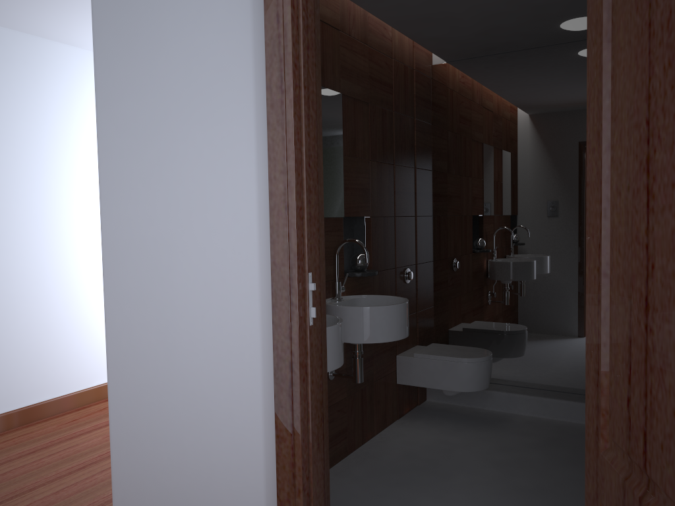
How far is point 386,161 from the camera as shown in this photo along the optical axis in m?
3.48

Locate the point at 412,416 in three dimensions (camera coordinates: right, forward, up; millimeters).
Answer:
(475, 3715, -1041)

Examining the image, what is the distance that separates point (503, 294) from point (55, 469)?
2.83 m

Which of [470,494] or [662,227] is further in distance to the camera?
[470,494]

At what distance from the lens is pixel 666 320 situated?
0.80 m

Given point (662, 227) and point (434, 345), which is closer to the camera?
point (662, 227)

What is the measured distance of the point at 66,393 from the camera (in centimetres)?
396

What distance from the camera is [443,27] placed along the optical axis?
3.27 meters

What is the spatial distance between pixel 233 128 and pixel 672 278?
1.17m

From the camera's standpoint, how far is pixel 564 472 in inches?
113

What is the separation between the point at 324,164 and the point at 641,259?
6.90 ft

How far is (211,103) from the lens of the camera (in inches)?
64.9

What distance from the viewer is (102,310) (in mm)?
4198

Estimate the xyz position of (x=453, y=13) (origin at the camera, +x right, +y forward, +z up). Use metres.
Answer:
(0.61, 3.05, 1.25)

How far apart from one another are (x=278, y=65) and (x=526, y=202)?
270cm

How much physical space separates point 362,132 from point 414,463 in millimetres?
1781

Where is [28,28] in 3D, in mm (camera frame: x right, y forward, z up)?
(-1897, 3590, 1382)

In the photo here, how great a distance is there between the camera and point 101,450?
3240 mm

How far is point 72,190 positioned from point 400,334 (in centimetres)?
259

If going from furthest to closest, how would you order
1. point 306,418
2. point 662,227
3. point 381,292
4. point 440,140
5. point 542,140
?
point 440,140 → point 542,140 → point 381,292 → point 306,418 → point 662,227

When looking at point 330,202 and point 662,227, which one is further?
point 330,202

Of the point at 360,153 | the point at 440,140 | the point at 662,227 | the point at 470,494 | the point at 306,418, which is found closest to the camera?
the point at 662,227

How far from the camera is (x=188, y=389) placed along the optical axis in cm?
176
